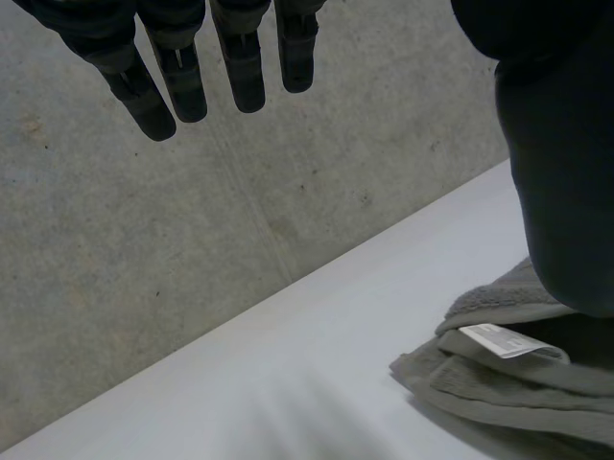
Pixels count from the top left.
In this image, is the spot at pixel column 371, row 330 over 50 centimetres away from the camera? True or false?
false

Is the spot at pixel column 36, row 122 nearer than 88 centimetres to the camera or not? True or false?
true

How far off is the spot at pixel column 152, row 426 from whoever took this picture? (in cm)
around 41.2 centimetres

